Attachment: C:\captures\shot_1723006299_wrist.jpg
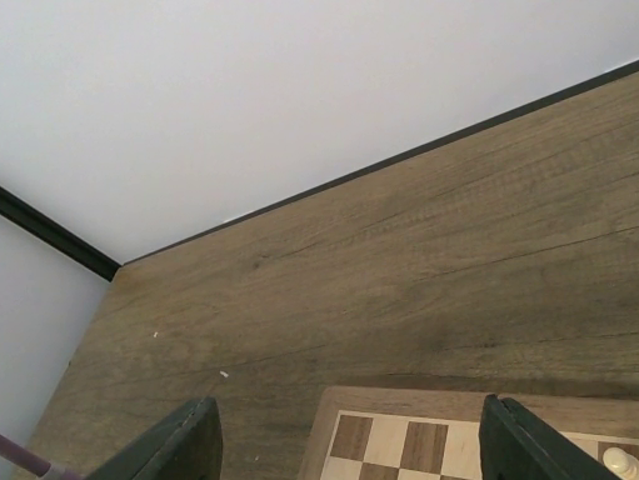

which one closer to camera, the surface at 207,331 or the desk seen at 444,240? the desk seen at 444,240
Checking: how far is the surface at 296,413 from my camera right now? 42.7 cm
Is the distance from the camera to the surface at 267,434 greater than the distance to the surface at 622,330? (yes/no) yes
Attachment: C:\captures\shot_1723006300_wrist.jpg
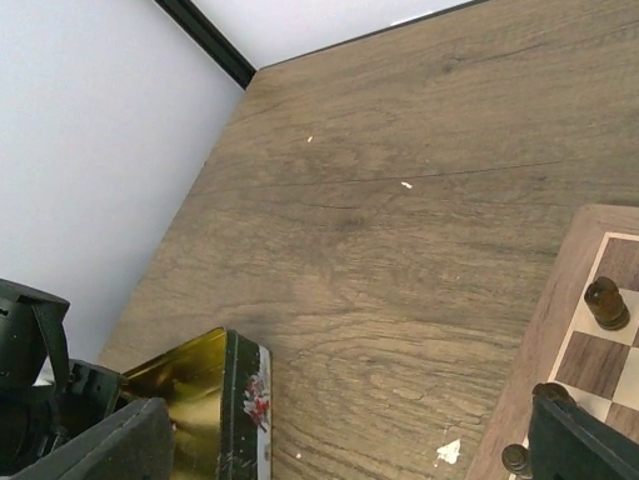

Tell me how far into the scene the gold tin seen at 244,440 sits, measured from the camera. 36.3 cm
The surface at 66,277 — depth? 67.3 cm
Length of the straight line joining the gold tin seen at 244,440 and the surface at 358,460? 8.8 cm
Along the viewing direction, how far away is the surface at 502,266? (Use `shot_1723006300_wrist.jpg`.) 34.3 cm
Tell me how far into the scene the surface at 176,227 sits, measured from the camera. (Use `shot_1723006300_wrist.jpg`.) 68.3 cm
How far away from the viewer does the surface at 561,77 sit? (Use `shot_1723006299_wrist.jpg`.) 47.8 cm
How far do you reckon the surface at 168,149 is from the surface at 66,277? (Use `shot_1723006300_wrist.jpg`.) 24.3 cm
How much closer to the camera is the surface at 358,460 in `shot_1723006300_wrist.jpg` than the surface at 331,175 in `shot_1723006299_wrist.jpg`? 31.1 cm
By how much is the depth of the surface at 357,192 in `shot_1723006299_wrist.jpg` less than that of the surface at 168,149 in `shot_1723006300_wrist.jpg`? 20.1 cm
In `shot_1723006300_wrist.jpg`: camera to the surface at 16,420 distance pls 32.3 cm
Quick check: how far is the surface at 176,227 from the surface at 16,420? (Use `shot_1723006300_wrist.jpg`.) 38.4 cm
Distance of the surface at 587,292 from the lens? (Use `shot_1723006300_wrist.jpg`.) 23.5 cm
